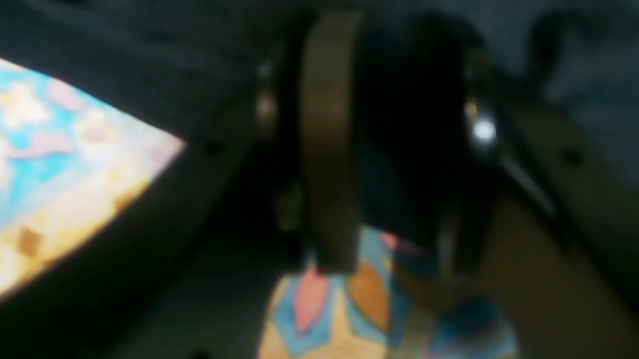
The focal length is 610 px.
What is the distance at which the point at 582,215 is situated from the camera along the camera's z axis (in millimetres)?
69

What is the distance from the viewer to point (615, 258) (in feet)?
0.207

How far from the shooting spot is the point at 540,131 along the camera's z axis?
0.272ft

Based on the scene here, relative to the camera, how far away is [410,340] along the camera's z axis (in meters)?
0.156

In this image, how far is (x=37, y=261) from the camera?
18.9cm

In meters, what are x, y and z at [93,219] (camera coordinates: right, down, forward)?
(-0.063, 0.010, 0.183)

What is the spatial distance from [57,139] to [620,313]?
0.535ft

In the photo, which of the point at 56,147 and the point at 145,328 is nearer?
the point at 145,328

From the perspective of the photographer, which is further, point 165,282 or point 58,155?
point 58,155

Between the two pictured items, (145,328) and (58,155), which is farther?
(58,155)

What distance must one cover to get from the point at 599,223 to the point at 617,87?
0.063m

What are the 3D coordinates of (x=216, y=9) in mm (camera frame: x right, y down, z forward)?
(-24, -41, 145)

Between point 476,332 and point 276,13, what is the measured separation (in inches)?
3.55

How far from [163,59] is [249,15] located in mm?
24

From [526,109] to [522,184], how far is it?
14mm

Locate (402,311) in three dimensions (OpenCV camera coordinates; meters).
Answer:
(0.021, 0.032, 0.156)

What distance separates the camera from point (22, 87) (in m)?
0.185

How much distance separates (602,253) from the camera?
0.064 metres

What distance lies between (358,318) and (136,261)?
0.327ft

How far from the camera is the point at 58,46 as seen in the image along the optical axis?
0.520 ft

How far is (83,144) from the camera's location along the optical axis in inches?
7.11
